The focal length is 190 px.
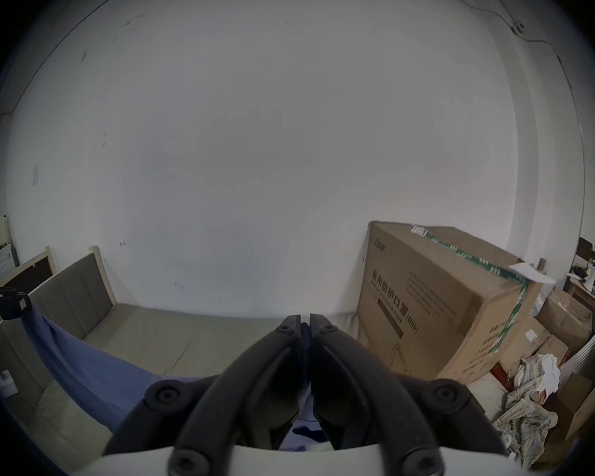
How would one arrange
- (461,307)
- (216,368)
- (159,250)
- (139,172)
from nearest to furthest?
(461,307) < (216,368) < (139,172) < (159,250)

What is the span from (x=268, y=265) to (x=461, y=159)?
3.743 feet

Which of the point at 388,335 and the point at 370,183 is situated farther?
the point at 370,183

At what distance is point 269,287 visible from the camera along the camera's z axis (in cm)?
87.8

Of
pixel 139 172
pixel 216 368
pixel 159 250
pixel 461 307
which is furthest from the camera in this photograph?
pixel 159 250

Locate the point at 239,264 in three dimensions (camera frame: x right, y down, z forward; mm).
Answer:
(-258, 116, 835)

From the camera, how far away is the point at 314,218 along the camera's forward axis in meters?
0.80

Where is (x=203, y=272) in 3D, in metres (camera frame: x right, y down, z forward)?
(-0.442, 0.162, 0.834)

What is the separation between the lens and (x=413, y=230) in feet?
2.47

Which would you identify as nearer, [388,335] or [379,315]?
[388,335]

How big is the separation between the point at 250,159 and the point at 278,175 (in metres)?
0.13

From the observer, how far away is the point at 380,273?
72.2 cm

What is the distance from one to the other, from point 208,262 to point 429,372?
3.049ft

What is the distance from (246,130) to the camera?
667 mm

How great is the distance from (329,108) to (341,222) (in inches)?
18.97

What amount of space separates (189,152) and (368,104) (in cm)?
77.3

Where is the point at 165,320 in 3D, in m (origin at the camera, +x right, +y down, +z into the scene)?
(-0.695, 0.427, 0.799)

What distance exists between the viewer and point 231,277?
85.0cm

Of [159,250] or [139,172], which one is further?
[159,250]

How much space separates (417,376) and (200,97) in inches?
49.87

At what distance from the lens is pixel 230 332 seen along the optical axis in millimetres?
796

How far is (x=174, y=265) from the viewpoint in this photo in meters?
0.81

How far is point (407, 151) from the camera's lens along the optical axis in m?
0.71
